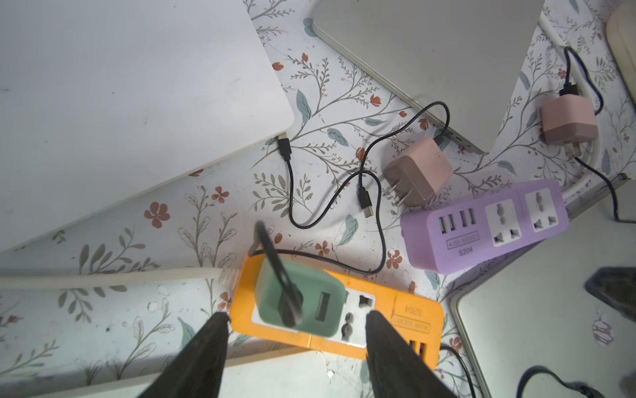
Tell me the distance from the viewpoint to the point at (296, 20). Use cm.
19.4 centimetres

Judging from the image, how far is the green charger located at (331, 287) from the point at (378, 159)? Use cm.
12.8 centimetres

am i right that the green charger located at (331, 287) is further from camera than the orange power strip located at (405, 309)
nope

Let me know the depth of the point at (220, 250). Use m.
0.162 metres

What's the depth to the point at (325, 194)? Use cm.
18.3 centimetres

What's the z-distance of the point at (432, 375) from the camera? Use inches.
2.5 inches

